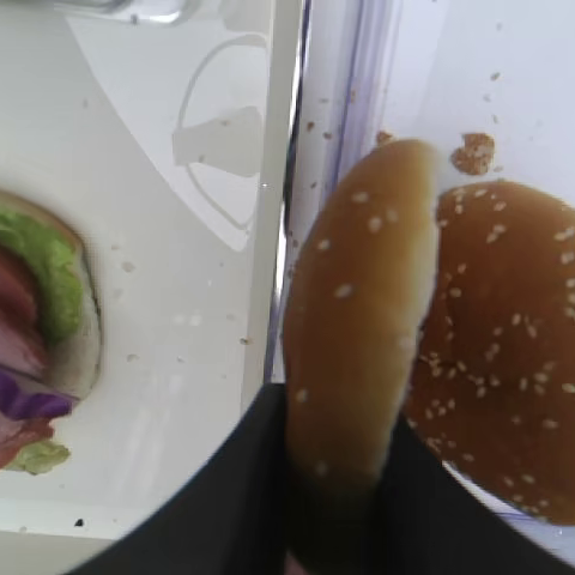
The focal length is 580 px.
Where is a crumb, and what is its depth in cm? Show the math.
Location: (472, 158)
Edges: (452, 153), (494, 153)
Size in pixels = 494 - 452 = 42 px
True size ≈ 1.4 cm
Distance = focal length * true size / size in pixels = 580 * 1.4 / 42 = 19.3 cm
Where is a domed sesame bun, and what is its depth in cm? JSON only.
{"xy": [552, 392], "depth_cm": 12.1}
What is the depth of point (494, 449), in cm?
12.8
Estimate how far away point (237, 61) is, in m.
0.181
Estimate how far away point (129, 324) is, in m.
0.216
